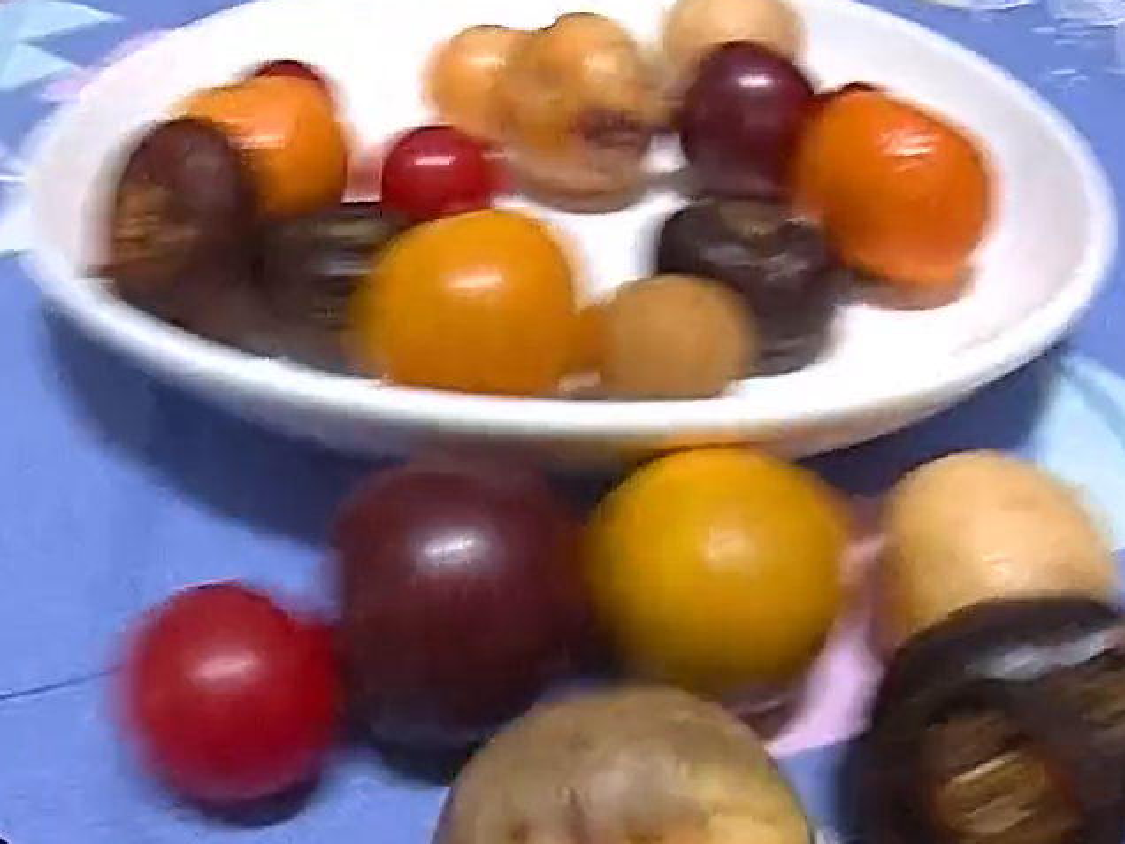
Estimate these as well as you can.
> Is the red tomato located at column 232, row 690's pixel column index in the image lower than the tan fruit located at column 986, row 542's?
yes
> If the photo were rotated 90 degrees clockwise, which would be further right: the tan fruit located at column 986, row 542 or the red tomato located at column 232, row 690?
the tan fruit
> Measuring each object's horizontal distance from the right edge of the image, which is farther, the red tomato located at column 232, row 690 or the orange fruit located at column 715, row 567?
the red tomato
> In a horizontally flipped copy of this photo, is the dark plum to the left or right of the orange fruit located at column 715, row 567?
right
> A person faces the camera. To push the tan fruit located at column 986, row 542 toward the dark plum, which way should they slide it, their right or left?
right
